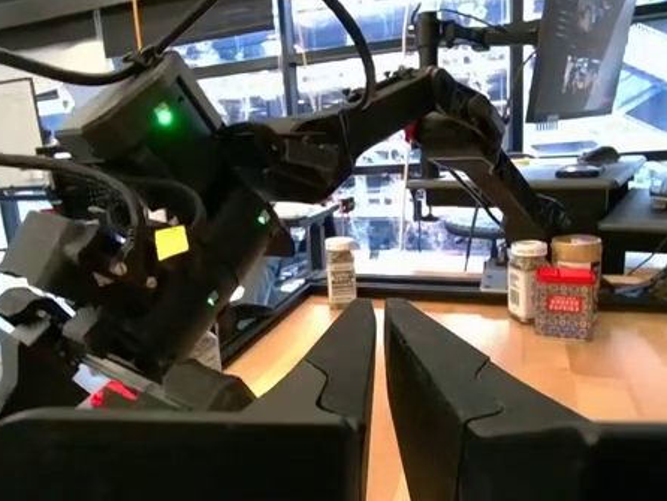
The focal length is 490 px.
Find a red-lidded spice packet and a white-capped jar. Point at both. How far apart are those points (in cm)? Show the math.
Red-lidded spice packet: at (564, 284), depth ≈ 58.5 cm
White-capped jar: at (341, 275), depth ≈ 75.8 cm
Difference across the image ≈ 26.2 cm
Depth difference = 75.8 - 58.5 = 17.3 cm
Total distance = √(difference across the image² + depth difference²) = √(26.2² + 17.3²) = 31.4 cm
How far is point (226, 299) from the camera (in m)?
0.286
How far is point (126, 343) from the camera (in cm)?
24.3
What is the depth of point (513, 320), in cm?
66.1
